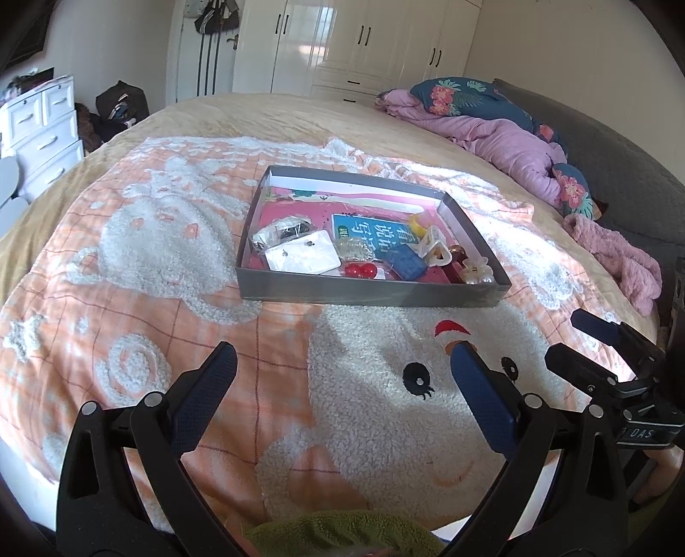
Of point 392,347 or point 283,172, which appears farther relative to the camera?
point 283,172

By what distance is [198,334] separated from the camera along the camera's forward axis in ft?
0.61

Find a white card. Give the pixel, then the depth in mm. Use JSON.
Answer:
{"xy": [300, 256], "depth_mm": 244}

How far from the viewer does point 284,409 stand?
0.536 ft

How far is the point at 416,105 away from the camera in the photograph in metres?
1.28

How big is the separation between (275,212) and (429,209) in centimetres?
26.1

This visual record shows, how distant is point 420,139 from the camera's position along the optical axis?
969 millimetres

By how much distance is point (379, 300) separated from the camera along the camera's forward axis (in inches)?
9.89

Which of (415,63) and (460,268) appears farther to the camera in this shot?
(415,63)

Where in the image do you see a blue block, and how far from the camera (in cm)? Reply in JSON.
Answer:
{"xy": [407, 263], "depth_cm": 28.0}

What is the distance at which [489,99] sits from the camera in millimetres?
1002

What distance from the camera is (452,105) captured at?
3.527 feet

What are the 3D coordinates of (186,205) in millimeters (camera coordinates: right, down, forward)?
(-212, -92, 307)

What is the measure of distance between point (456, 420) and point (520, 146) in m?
1.20

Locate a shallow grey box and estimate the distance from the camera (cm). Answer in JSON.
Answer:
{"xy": [368, 295], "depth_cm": 24.3}

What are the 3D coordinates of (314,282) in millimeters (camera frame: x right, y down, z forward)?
(-23, 8, 225)

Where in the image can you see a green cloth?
(342, 536)

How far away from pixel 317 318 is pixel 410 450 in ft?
0.45

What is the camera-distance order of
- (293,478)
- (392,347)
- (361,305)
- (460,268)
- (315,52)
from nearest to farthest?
(293,478)
(392,347)
(361,305)
(460,268)
(315,52)

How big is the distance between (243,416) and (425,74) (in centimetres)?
309.1

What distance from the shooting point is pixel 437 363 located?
0.22m
